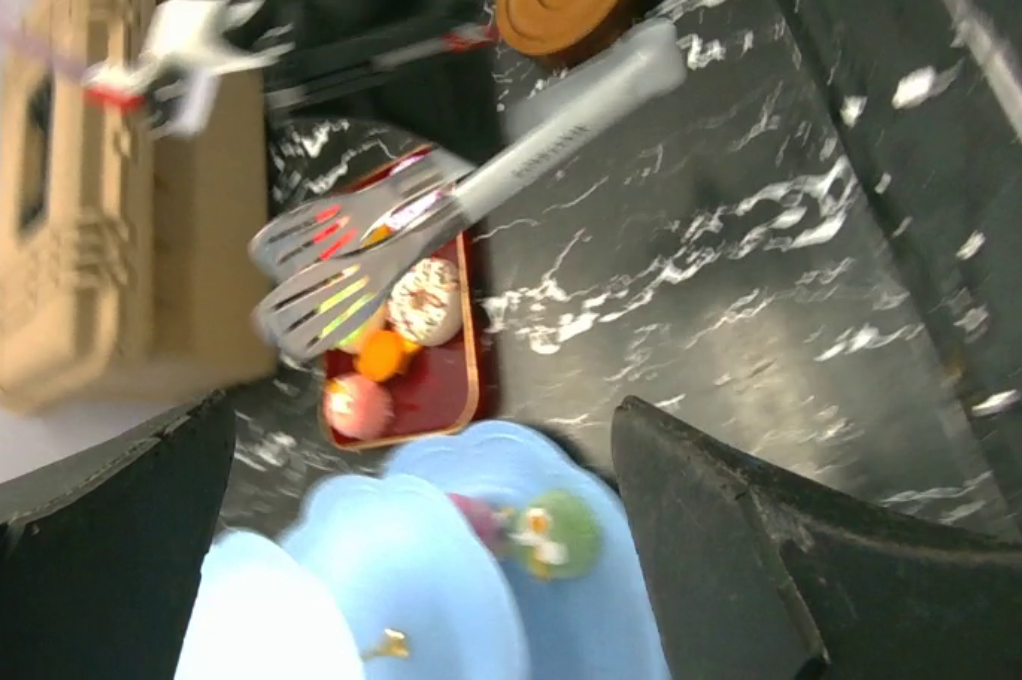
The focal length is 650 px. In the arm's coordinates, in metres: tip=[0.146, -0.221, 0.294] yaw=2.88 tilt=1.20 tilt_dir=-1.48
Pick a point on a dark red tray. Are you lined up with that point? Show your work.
Dark red tray: at (436, 389)
Where the gripper would land if lowered straight down: (765, 432)
Offset right in the image ≈ -0.237 m
Offset up in the image ≈ 0.038 m
Image right, in the arm's axes = (cos(yaw), sin(yaw)) = (cos(2.88), sin(2.88)) = (-0.966, 0.259)
Image up, in the arm's axes = (-sin(yaw), cos(yaw)) = (-0.259, -0.966)
Move = offset right × image right + offset up × image up = -0.237 × (-0.966, 0.259) + 0.038 × (-0.259, -0.966) = (0.219, -0.098) m
New position = tip + move = (0.146, -0.221) + (0.219, -0.098) = (0.365, -0.319) m
Length of the move = √(0.219² + (-0.098)²) = 0.240 m
Lined up (within 0.02 m)? 0.240 ≥ 0.02, so no
